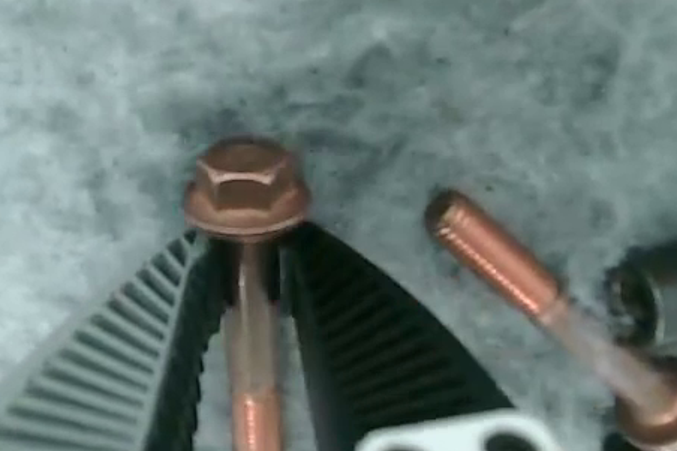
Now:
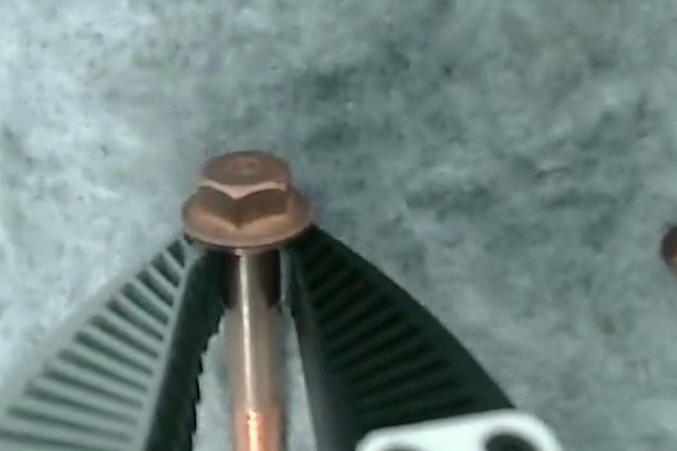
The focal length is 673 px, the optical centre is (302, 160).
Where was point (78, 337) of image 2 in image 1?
on the gripper
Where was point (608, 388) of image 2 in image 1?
hidden
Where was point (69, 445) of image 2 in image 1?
on the gripper
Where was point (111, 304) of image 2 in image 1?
on the gripper
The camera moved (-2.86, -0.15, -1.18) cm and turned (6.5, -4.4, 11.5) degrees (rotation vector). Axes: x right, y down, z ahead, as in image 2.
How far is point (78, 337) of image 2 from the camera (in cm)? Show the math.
Match in image 1: it moves with the camera, so can't triangulate
Depth ≈ 9.6 cm
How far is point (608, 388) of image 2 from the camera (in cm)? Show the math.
Match in image 1: hidden, so can't triangulate
Depth ≈ 13.7 cm
